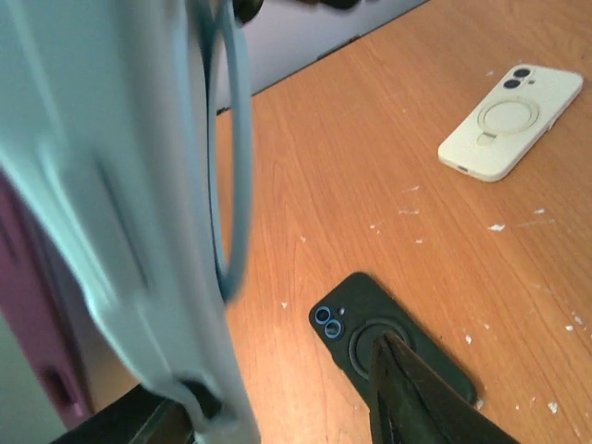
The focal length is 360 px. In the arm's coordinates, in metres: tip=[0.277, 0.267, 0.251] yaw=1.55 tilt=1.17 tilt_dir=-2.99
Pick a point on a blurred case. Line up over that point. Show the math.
Blurred case: at (120, 232)
Where the gripper would land: (301, 343)
Error right in the image ≈ 0.003 m
Error up in the image ≈ -0.006 m (measured in the arm's xy plane; from this camera angle, the point appears above the landing spot)
Image right, in the arm's axes = (cos(yaw), sin(yaw)) = (cos(1.55), sin(1.55)) = (0.021, 1.000)
Image up, in the arm's axes = (-sin(yaw), cos(yaw)) = (-1.000, 0.021)
Move = error right · image right + error up · image up = 0.003 · (0.021, 1.000) + (-0.006) · (-1.000, 0.021) = (0.006, 0.003) m
Target = tip + move = (0.277, 0.267) + (0.006, 0.003) = (0.283, 0.270) m
Distance to move = √(0.006² + 0.003²) = 0.007 m
Lined up before moving (within 0.02 m)? 0.007 < 0.02, so yes
